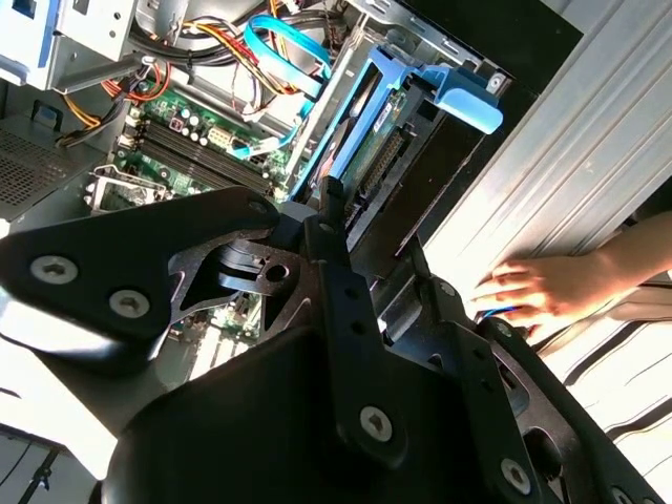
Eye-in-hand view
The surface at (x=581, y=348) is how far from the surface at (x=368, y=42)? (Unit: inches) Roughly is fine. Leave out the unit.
20
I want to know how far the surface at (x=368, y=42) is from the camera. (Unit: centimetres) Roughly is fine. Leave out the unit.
24
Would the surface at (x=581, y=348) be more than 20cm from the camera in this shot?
yes
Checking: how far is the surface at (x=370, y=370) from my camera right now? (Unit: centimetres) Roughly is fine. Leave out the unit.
7
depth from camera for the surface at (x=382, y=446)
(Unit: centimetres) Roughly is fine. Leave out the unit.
6
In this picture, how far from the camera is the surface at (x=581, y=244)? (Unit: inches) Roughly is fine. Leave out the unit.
19
